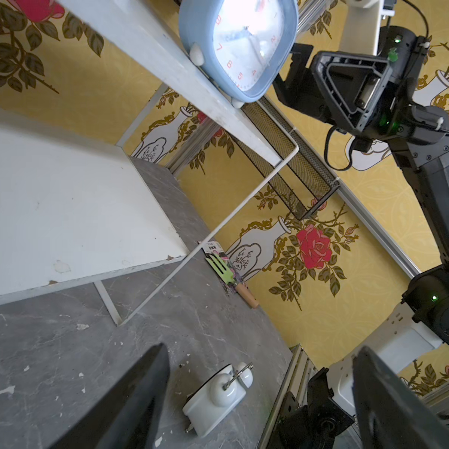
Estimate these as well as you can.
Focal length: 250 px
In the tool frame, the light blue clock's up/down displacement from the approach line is 12 cm up.
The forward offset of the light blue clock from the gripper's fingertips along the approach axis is 17 cm.
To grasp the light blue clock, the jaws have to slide left.
